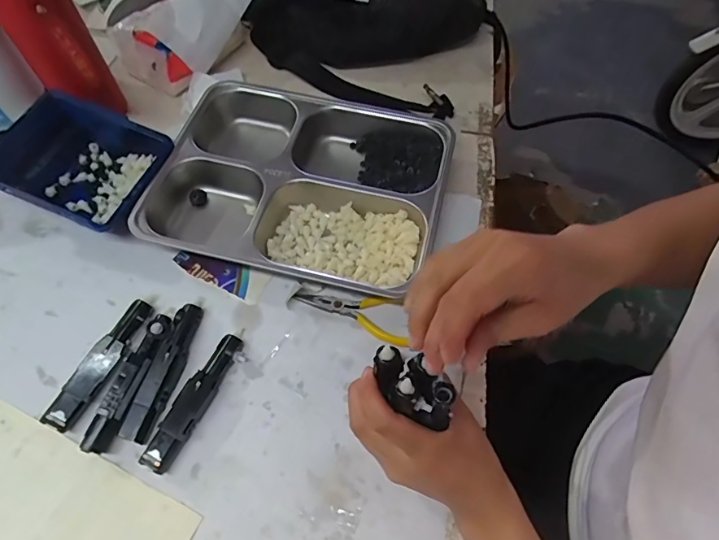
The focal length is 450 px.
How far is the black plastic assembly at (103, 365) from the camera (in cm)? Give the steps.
Edge pixels: (144, 301), (53, 427)
Real span ≈ 13.4 cm
Span in the image = sqrt((144 - 53)^2 + (427 - 301)^2) = 155 px
Distance from the camera = focal length * real span / span in the image = 450 * 13.4 / 155 = 38.9 cm
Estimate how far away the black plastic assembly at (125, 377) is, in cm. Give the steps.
Edge pixels: (161, 314), (91, 452)
Real span ≈ 13.0 cm
Span in the image = sqrt((161 - 91)^2 + (452 - 314)^2) = 155 px
Distance from the camera = focal length * real span / span in the image = 450 * 13.0 / 155 = 37.7 cm
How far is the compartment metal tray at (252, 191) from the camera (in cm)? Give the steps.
Edge pixels: (156, 175), (436, 236)
Real span ≈ 29.1 cm
Span in the image = sqrt((436 - 156)^2 + (236 - 175)^2) = 287 px
Distance from the camera = focal length * real span / span in the image = 450 * 29.1 / 287 = 45.6 cm
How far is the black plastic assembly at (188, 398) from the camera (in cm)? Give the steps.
Edge pixels: (235, 336), (150, 468)
Real span ≈ 13.2 cm
Span in the image = sqrt((235 - 150)^2 + (468 - 336)^2) = 157 px
Distance from the camera = focal length * real span / span in the image = 450 * 13.2 / 157 = 37.8 cm
